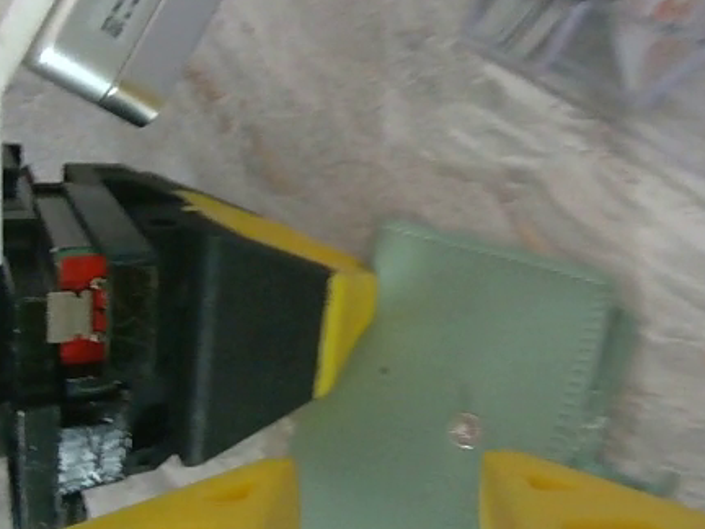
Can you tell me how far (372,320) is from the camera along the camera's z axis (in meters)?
0.196

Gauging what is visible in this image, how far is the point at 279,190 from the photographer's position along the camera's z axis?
0.741 feet

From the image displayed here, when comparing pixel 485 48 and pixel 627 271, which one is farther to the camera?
pixel 485 48

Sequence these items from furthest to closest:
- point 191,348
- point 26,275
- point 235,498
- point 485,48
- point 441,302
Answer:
point 485,48 → point 441,302 → point 191,348 → point 26,275 → point 235,498

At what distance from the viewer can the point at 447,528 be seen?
17.4 cm

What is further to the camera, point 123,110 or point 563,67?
point 563,67

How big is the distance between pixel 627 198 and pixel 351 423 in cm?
10.5

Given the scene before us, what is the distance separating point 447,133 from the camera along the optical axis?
0.683 ft

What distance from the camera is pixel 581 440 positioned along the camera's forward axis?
0.549 feet

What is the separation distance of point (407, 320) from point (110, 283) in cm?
10.3

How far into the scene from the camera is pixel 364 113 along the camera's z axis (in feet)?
0.725

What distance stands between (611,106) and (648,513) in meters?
0.150

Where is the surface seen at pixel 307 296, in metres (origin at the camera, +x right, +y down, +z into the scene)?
(-0.011, 0.008, 0.157)

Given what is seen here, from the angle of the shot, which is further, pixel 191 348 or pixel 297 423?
pixel 297 423

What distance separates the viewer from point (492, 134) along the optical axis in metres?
0.203

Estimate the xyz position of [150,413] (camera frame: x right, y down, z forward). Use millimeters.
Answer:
(-48, 36, 156)

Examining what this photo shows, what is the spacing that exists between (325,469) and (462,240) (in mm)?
80

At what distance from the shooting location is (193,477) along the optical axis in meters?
0.209

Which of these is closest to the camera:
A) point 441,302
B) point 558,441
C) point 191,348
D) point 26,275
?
point 26,275

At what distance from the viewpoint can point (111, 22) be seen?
11.2 centimetres

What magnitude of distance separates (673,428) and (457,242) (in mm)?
79

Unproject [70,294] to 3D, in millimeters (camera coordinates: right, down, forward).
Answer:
(-47, 5, 108)

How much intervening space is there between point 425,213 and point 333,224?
0.103 ft
